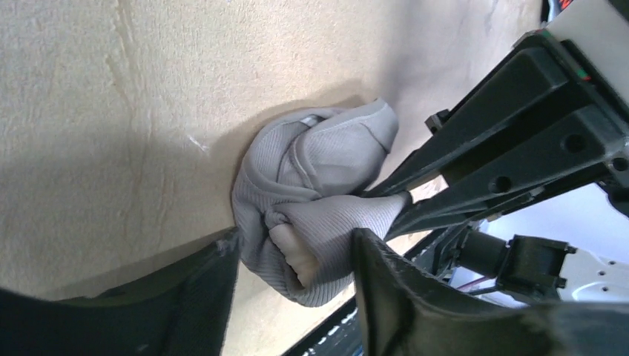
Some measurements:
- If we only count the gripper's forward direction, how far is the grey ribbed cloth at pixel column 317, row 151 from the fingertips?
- 0.035 meters.
